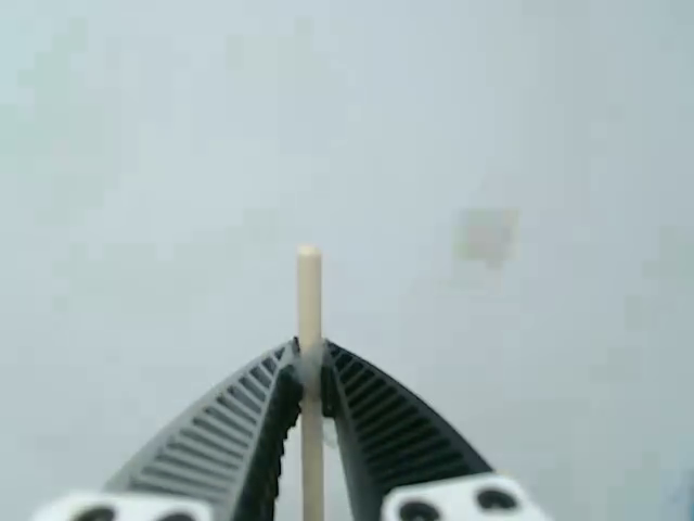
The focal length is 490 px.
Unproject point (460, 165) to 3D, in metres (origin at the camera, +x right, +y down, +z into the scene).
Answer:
(0.101, -0.087, 0.442)

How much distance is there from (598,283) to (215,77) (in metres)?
0.403

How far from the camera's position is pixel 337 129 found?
0.424m

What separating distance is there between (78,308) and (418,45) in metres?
0.373

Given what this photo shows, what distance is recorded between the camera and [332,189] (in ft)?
1.433

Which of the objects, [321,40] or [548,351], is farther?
[548,351]

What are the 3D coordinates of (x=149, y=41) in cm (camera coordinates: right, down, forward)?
(-15.8, -17.5, 39.1)

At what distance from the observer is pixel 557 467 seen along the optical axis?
536 millimetres

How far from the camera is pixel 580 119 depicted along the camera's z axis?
0.440m

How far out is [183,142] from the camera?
0.413 m

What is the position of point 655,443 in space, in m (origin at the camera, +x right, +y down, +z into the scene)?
(0.340, 0.200, 0.541)

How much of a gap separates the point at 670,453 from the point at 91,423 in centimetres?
61.1

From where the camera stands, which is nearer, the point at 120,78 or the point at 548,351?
the point at 120,78

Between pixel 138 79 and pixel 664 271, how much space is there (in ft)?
1.685

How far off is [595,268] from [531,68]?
20.0 centimetres

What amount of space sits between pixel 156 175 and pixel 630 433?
1.803ft

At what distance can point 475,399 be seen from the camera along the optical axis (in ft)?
1.664

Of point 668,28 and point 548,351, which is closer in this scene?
point 668,28

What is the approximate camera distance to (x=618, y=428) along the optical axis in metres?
0.532

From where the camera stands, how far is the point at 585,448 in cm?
53.4

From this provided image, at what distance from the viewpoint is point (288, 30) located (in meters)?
0.401
